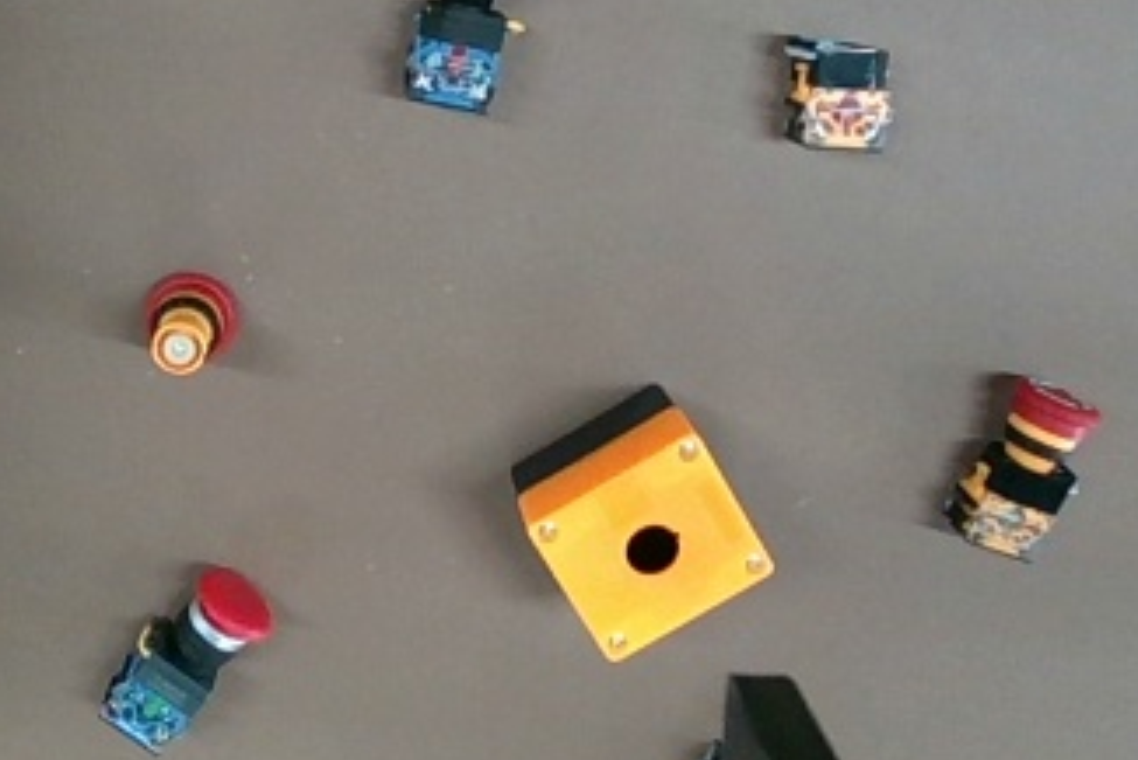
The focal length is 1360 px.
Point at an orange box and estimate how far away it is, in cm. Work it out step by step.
Pixel: (646, 520)
Opposite edges: (580, 428), (692, 618)
Apparent span = √((692 − 580)² + (618 − 428)²) = 221 px
Physical span ≈ 9.1 cm
Distance from the camera = focal length × physical span / apparent span = 1360 × 9.1 / 221 = 56.0 cm
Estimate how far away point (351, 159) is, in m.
0.560
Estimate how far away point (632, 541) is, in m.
0.547
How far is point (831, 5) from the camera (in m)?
0.560
